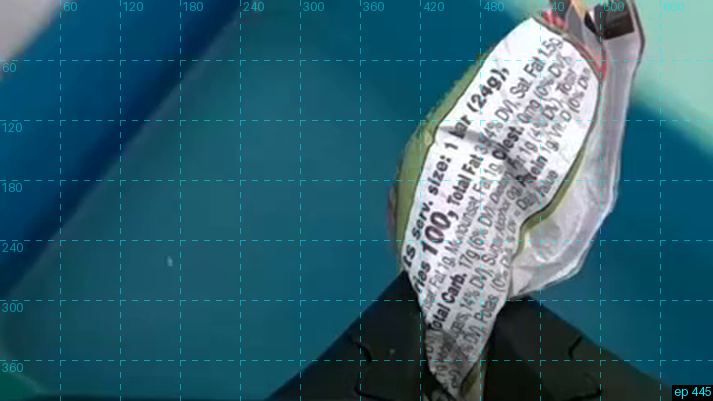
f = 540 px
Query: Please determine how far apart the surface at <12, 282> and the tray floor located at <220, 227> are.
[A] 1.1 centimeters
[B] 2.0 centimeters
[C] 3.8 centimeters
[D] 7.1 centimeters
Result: D
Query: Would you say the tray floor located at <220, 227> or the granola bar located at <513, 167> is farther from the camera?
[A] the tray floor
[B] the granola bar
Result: A
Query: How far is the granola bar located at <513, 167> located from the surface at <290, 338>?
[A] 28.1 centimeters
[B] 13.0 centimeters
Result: B
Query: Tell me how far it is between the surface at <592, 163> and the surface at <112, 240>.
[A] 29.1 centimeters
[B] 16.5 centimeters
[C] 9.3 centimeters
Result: B
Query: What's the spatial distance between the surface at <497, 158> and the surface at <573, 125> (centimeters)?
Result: 1.5 centimeters.
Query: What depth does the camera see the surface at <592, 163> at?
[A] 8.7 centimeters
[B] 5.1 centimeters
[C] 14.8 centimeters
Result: A
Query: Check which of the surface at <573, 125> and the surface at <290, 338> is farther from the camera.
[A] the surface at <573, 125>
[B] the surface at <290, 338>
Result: B
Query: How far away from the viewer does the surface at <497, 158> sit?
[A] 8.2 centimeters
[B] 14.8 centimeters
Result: A
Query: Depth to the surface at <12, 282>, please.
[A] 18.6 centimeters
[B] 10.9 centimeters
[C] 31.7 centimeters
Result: A
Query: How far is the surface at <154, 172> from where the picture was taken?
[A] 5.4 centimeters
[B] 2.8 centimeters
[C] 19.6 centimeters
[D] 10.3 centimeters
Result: C
